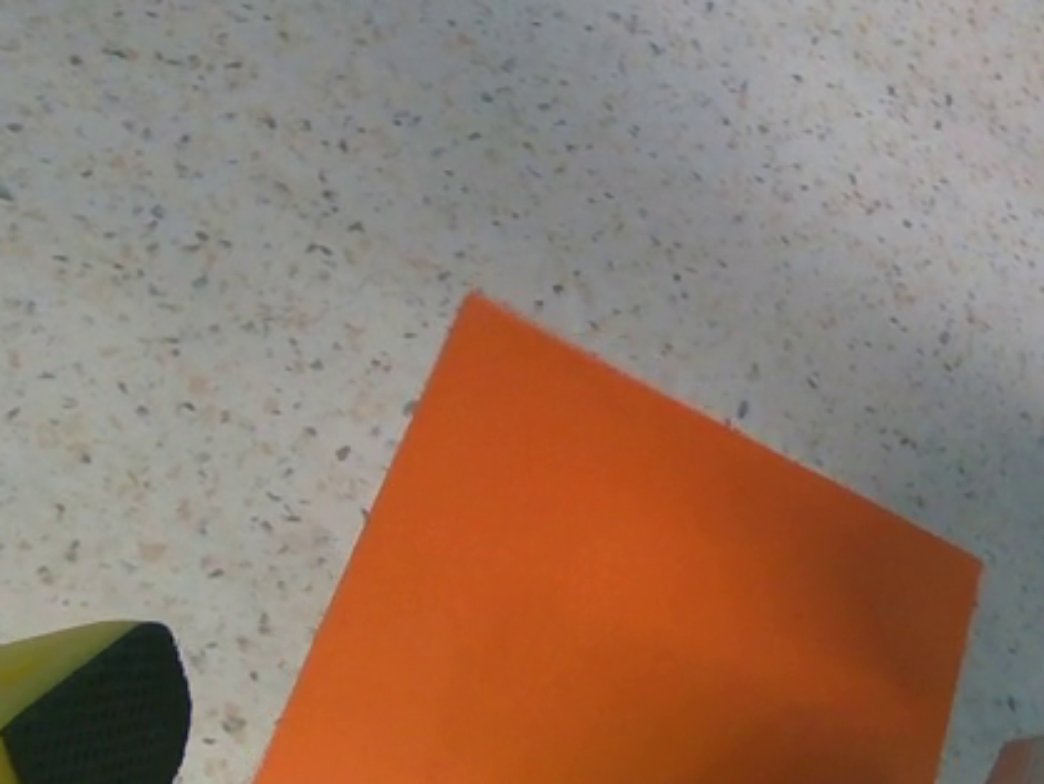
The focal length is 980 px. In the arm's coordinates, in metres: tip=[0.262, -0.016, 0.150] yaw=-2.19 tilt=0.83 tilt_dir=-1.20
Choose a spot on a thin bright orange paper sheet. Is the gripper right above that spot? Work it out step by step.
Thin bright orange paper sheet: pixel (629, 667)
Spot straight below the gripper: (317, 576)
Offset right in the image ~ 0.079 m
Offset up in the image ~ -0.025 m
Image right, in the arm's axes = (cos(yaw), sin(yaw)) = (cos(-2.19), sin(-2.19)) = (-0.580, -0.814)
Image up, in the arm's axes = (-sin(yaw), cos(yaw)) = (0.814, -0.580)
Move = offset right * image right + offset up * image up = 0.079 * (-0.580, -0.814) + (-0.025) * (0.814, -0.580) = (-0.066, -0.050) m
New position = tip + move = (0.262, -0.016) + (-0.066, -0.050) = (0.196, -0.066) m
Distance to move = sqrt((-0.066)**2 + (-0.050)**2) = 0.083 m
Lined up (within 0.02 m)? 0.083 >= 0.02, so no
